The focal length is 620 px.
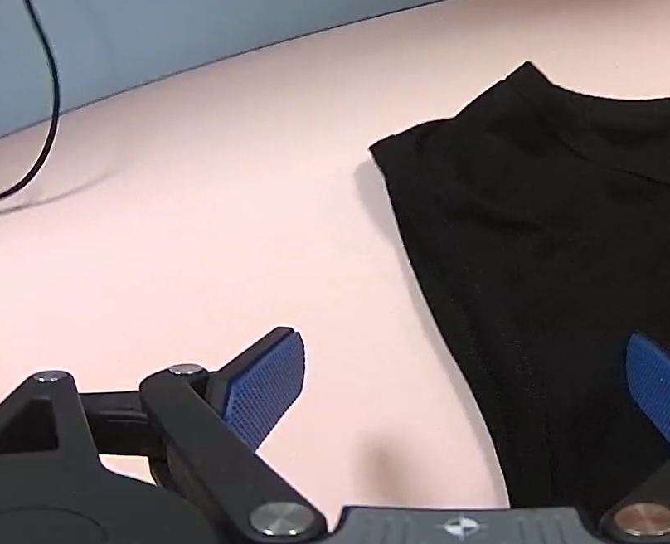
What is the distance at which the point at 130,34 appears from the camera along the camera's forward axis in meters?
0.339

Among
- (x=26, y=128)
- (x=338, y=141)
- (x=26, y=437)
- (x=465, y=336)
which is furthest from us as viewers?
(x=26, y=128)

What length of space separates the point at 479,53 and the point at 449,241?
0.139 meters

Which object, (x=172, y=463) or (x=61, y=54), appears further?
(x=61, y=54)

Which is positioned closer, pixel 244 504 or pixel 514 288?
pixel 244 504

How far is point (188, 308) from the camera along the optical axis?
0.251 m

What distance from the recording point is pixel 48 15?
12.56 inches

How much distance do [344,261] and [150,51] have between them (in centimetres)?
20.2

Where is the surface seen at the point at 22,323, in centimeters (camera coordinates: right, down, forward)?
(-15.0, 2.7, 26.9)

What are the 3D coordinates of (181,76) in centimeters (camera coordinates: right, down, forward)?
(-9.9, -11.8, 36.8)

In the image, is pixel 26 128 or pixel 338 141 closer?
pixel 338 141

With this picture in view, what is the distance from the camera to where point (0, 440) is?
8.6cm

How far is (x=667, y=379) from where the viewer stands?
11.0 cm

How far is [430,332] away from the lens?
216mm

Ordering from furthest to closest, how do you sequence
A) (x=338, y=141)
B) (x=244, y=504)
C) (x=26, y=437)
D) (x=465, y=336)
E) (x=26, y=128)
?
(x=26, y=128)
(x=338, y=141)
(x=465, y=336)
(x=26, y=437)
(x=244, y=504)

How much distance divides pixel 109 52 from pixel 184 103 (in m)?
0.061

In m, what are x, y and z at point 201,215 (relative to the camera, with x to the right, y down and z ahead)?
(-0.062, -0.025, 0.284)

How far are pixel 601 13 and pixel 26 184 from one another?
34.9 cm

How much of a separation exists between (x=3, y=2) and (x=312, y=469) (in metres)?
0.308

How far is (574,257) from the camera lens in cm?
21.3

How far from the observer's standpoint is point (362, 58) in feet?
1.096

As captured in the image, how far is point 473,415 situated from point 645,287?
0.075 metres

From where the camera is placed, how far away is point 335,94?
318 millimetres
